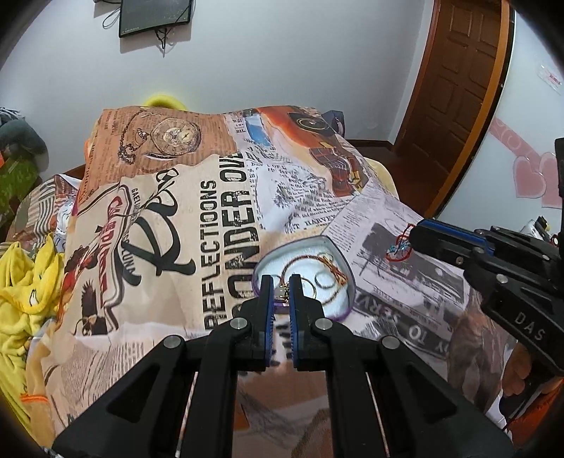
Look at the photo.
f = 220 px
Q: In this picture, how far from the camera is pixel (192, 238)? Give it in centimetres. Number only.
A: 24.6
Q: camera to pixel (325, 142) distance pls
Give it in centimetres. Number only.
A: 58.4
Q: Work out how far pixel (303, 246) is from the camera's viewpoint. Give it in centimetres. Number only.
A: 23.3
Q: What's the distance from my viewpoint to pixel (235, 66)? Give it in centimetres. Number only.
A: 100.1
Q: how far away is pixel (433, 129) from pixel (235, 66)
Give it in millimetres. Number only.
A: 1649
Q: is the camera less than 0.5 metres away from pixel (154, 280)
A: yes
